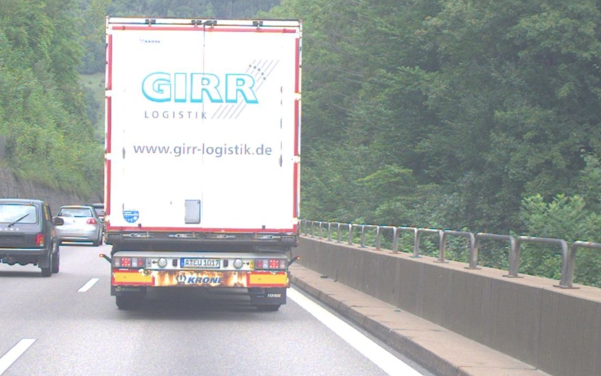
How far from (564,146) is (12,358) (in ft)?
99.0

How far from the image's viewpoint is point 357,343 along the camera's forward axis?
2077cm

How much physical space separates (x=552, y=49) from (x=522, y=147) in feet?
8.90

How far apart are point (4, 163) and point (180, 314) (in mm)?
43292

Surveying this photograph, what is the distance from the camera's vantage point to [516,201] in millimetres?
48028

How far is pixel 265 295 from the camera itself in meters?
25.7

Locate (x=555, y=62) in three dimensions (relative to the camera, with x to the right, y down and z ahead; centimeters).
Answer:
(661, -324, 4939)

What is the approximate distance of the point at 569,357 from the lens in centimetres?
1551

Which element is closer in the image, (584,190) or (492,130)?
(584,190)

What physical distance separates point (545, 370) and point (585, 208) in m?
27.3

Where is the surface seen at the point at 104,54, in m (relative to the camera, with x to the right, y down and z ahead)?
(-2.45, -1.66, 23.49)

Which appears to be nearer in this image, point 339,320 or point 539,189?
point 339,320

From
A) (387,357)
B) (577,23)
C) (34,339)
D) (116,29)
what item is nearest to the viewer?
(387,357)

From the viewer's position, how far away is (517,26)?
51.9 metres

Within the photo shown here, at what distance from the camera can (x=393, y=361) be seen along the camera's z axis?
60.9 ft

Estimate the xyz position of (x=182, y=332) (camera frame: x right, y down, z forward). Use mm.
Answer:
(-1392, 1686, 22097)

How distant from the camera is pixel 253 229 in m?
23.9

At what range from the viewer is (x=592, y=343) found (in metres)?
14.7

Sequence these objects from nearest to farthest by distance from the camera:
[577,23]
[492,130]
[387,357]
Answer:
[387,357], [577,23], [492,130]

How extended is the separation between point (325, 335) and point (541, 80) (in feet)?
91.1

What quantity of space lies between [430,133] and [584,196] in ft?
91.9

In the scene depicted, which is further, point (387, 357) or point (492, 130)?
point (492, 130)

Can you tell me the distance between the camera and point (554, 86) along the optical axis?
163 ft
